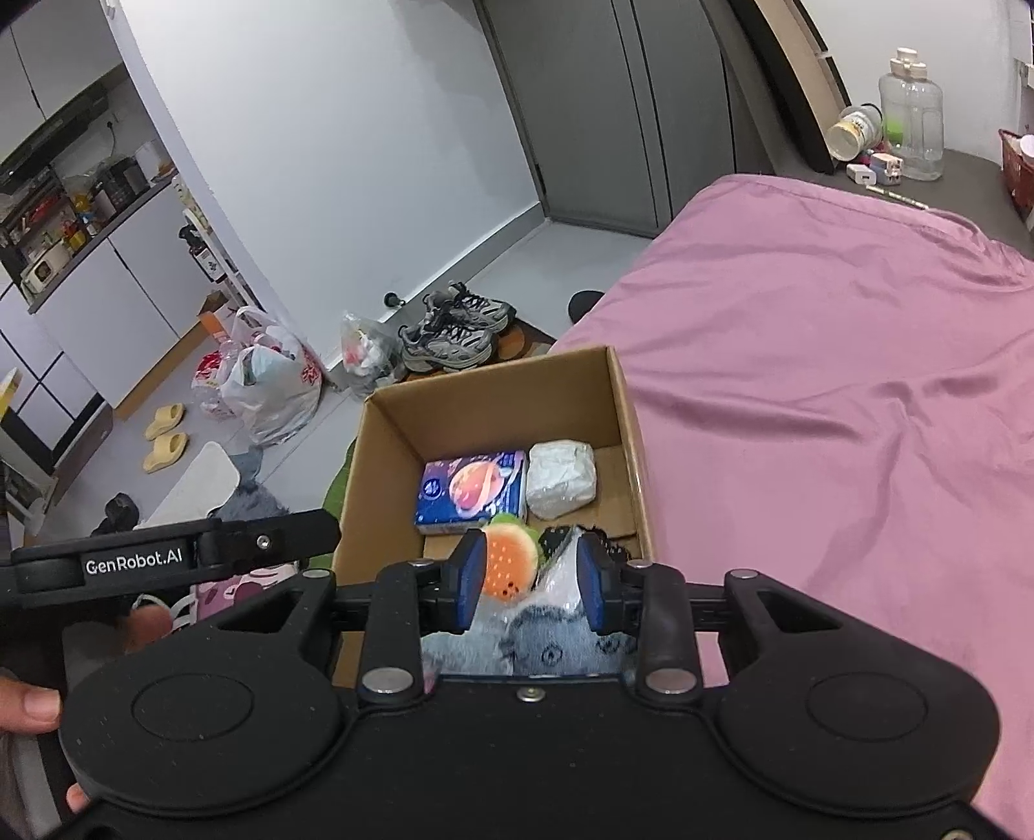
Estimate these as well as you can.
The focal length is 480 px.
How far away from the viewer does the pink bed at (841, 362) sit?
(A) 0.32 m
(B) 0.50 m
A
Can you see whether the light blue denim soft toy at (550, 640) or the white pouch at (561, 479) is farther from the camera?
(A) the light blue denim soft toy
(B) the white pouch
B
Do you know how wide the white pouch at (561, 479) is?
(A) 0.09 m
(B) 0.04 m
B
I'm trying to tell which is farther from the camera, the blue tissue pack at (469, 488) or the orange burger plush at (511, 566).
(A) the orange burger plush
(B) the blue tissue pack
B
